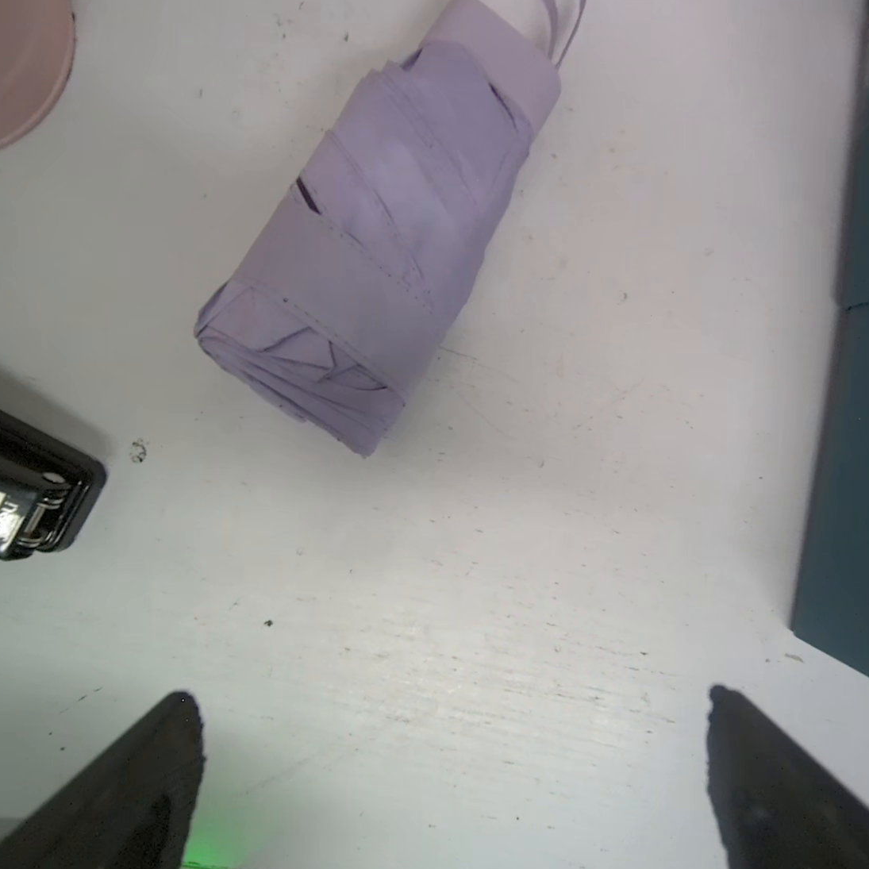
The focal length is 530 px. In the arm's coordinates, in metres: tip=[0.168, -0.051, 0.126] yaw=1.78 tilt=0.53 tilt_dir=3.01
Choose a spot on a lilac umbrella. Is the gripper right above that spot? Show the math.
Lilac umbrella: at (327, 321)
Where the gripper would land: (404, 560)
Gap right in the image ≈ -0.028 m
Gap up in the image ≈ 0.083 m
Image right, in the arm's axes = (cos(yaw), sin(yaw)) = (cos(1.78), sin(1.78)) = (-0.208, 0.978)
Image up, in the arm's axes = (-sin(yaw), cos(yaw)) = (-0.978, -0.208)
Move = gap right × image right + gap up × image up = -0.028 × (-0.208, 0.978) + 0.083 × (-0.978, -0.208) = (-0.075, -0.045) m
Goal = tip + move = (0.168, -0.051) + (-0.075, -0.045) = (0.093, -0.096) m
Length of the move = √((-0.075)² + (-0.045)²) = 0.087 m
Lined up (within 0.02 m)? 0.087 ≥ 0.02, so no
